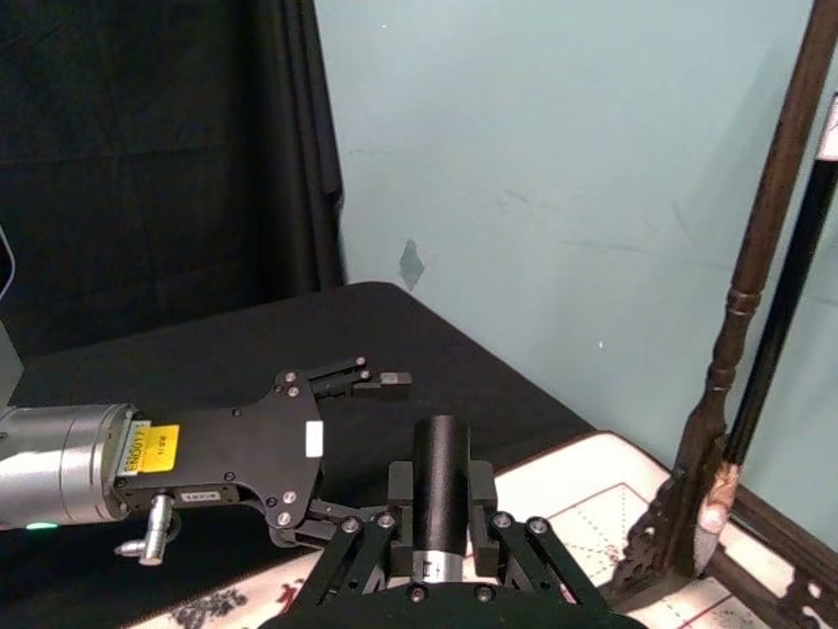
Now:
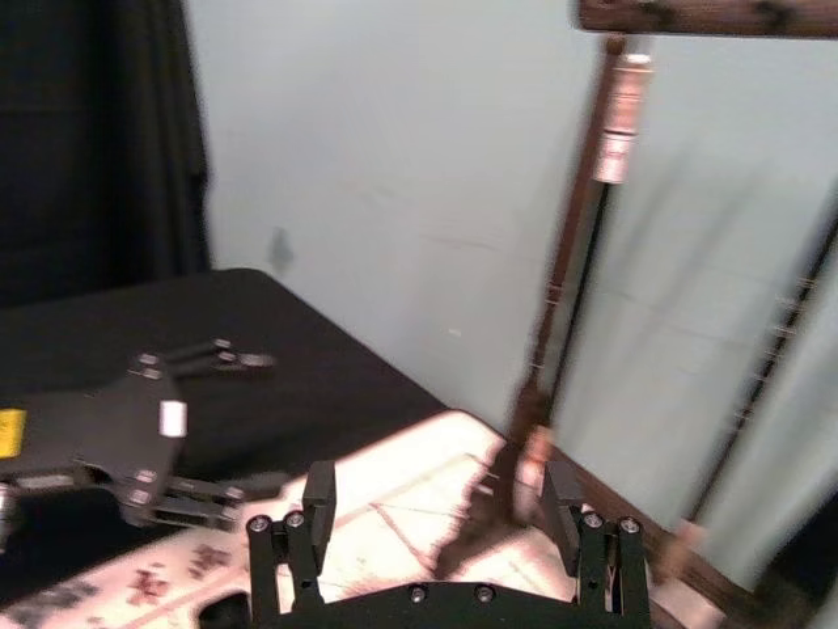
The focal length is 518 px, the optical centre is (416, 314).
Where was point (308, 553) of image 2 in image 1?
on the gripper
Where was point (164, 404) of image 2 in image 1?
[308, 425]
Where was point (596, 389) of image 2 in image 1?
[787, 415]
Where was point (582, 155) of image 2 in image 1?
[784, 129]
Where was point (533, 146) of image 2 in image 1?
[697, 131]
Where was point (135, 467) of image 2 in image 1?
[281, 488]
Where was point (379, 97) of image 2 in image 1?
[511, 98]
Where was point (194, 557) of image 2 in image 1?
hidden
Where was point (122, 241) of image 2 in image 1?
[266, 261]
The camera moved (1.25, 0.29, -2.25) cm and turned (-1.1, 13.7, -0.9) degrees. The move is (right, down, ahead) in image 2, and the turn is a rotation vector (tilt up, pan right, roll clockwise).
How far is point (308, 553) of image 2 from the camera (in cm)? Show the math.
Same point in image 1: it moves with the camera, so can't triangulate
Depth ≈ 12.7 cm
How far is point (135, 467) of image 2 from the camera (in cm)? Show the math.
Same point in image 1: (281, 488)
Lens distortion: small
Without the rotation = (281, 488) rotated by (1.1, -13.7, 0.9) degrees = (135, 490)
Shift in y = 490 - 467 = 23 px
Pixels from centre = 490 - 314 = 176 px
Depth = (focal length * move down - pixels from centre * move ahead) / shift = (518 * 0.29 - 176 * (-2.25)) / 23 = (150.22 - (-396)) / 23 = 546.22 / 23 = 23.7 cm
